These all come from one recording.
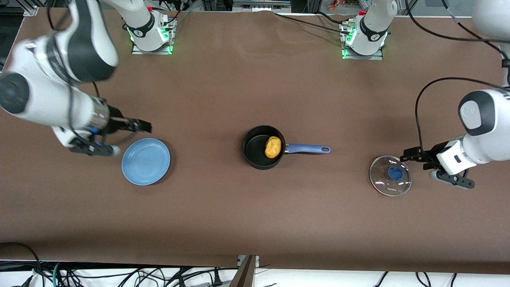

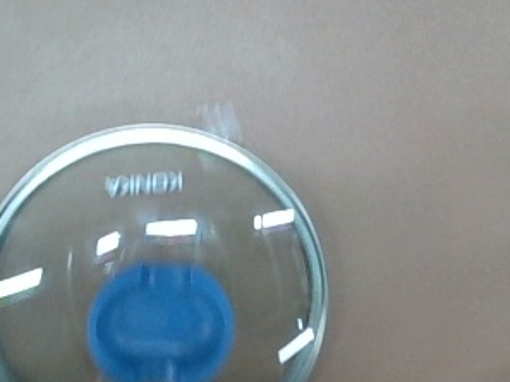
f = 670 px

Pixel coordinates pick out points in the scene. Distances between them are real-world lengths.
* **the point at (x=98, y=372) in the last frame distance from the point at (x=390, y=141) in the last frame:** 18.9 cm
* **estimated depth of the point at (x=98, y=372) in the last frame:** 32.7 cm
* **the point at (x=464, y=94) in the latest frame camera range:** 35.2 cm
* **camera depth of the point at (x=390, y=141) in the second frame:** 34.8 cm
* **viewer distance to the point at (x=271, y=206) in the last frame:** 33.4 cm
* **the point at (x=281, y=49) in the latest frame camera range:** 33.3 cm
